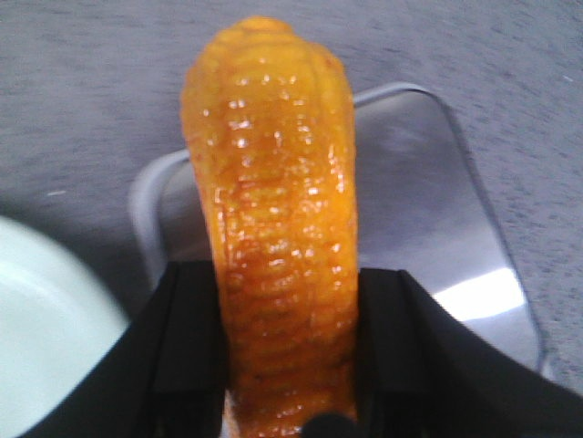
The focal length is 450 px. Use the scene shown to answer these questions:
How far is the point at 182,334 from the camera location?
0.088 meters

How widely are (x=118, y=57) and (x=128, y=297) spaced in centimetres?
11.4

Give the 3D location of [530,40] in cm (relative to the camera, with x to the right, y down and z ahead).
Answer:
(13.5, -8.9, 25.5)

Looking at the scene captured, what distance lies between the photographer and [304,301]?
98 millimetres

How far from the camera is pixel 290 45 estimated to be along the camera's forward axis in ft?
0.328

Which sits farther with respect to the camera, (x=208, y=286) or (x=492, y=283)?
(x=492, y=283)

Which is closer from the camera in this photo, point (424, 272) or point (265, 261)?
point (265, 261)

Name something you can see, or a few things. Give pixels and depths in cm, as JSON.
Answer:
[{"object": "cob", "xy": [279, 229], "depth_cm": 9.6}, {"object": "platform", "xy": [420, 210], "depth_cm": 19.1}]

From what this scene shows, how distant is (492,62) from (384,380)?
0.720 ft

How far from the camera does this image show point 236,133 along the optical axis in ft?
0.310

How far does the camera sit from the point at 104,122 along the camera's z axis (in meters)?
0.211

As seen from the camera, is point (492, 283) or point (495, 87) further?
point (495, 87)

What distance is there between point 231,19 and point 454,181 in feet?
0.450

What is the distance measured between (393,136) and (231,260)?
133 mm

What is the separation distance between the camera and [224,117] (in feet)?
0.311

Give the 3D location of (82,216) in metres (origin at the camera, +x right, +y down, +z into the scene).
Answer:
(-0.092, 0.008, 0.198)

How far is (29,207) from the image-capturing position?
19.7cm

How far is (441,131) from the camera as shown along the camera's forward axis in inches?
8.30
